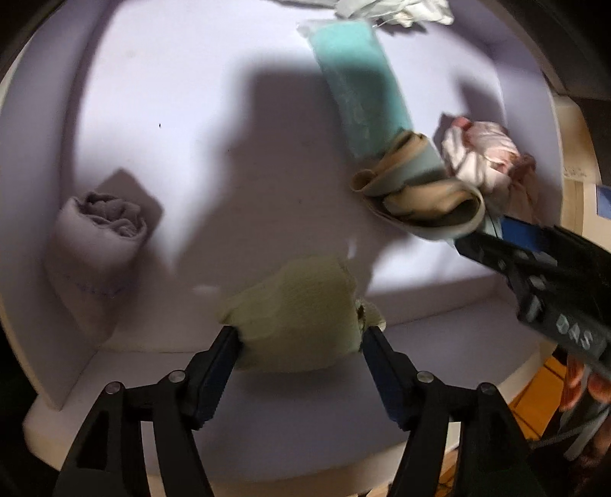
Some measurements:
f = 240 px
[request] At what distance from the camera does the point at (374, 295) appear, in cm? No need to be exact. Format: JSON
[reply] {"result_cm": 17}
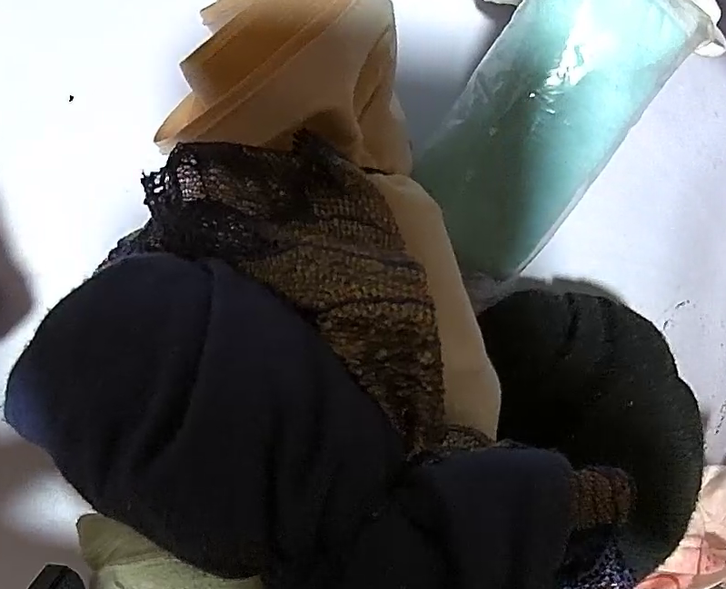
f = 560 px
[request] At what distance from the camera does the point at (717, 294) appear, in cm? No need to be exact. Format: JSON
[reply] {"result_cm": 20}
